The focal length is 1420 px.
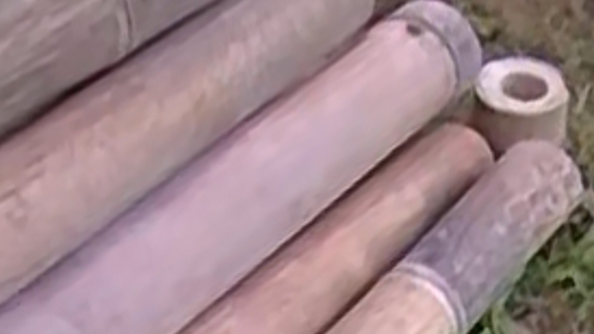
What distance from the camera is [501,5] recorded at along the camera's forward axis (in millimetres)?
1332

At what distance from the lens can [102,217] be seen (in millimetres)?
793

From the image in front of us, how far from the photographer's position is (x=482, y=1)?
4.378ft

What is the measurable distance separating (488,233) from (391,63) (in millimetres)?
139

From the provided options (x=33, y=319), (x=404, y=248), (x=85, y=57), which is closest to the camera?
(x=33, y=319)

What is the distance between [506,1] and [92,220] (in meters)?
0.663

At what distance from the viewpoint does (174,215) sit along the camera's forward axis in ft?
2.716

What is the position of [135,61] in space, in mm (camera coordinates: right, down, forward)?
(-97, -63, 849)

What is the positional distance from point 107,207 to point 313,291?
15.1cm

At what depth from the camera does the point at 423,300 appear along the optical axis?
2.846 feet

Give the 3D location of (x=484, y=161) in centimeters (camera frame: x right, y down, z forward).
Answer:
(13.5, -0.4, 103.5)

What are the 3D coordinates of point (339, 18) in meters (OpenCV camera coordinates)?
(0.029, -0.103, 0.988)

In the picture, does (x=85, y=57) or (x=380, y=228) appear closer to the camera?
(x=85, y=57)

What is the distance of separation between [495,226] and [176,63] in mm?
240

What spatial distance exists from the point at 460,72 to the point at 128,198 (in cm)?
32.1

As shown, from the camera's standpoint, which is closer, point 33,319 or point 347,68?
point 33,319

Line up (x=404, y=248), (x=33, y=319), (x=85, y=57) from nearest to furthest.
(x=33, y=319), (x=85, y=57), (x=404, y=248)

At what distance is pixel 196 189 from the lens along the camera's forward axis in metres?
0.847

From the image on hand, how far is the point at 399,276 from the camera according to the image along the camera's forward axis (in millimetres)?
890

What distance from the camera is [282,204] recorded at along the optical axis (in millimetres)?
902

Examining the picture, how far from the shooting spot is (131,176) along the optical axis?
0.808 m

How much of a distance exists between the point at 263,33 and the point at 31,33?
18.3cm

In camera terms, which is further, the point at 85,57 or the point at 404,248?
the point at 404,248
